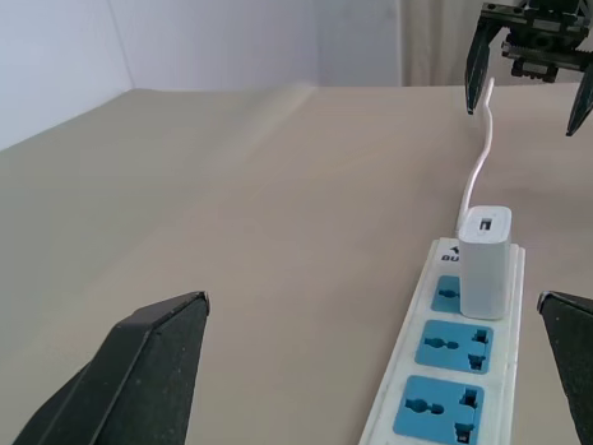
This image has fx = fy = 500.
Query: Is a leftward sweep from the image centre the one that risks meeting the white charger?
A. yes
B. no
Result: B.
Query: Which half of the photo should I crop off to remove the white charger, left or right?
A. right
B. left
Result: A.
